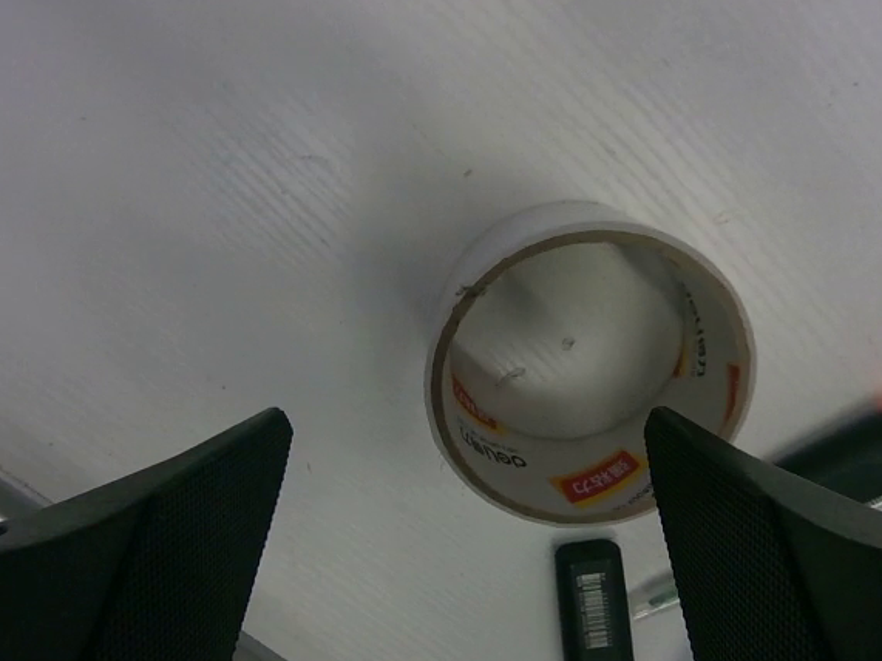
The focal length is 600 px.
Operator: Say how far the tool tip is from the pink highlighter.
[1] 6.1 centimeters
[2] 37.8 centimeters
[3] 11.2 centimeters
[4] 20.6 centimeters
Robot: [3] 11.2 centimeters
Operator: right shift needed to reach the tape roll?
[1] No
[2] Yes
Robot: [2] Yes
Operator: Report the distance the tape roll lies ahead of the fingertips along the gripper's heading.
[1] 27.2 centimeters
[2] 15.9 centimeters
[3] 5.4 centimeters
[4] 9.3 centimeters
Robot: [3] 5.4 centimeters
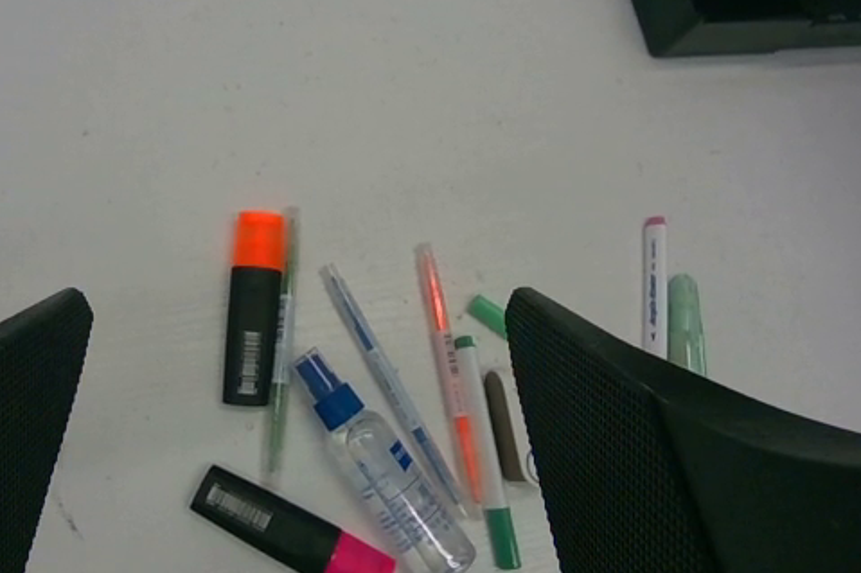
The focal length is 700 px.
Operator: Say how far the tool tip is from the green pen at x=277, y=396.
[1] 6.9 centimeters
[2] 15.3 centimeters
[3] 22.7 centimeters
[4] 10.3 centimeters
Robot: [3] 22.7 centimeters
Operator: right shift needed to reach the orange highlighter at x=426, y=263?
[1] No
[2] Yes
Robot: [2] Yes
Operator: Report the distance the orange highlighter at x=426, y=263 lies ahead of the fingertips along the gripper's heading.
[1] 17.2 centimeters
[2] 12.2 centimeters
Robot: [1] 17.2 centimeters
